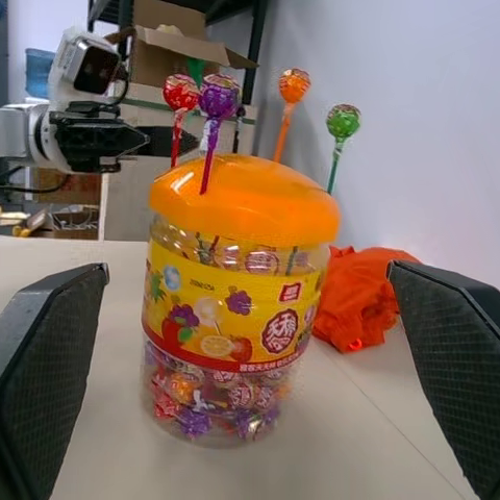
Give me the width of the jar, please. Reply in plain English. The jar: about 13.8 cm.
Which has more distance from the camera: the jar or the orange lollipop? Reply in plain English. The orange lollipop, I'd say.
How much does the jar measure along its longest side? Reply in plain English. close to 23.4 cm
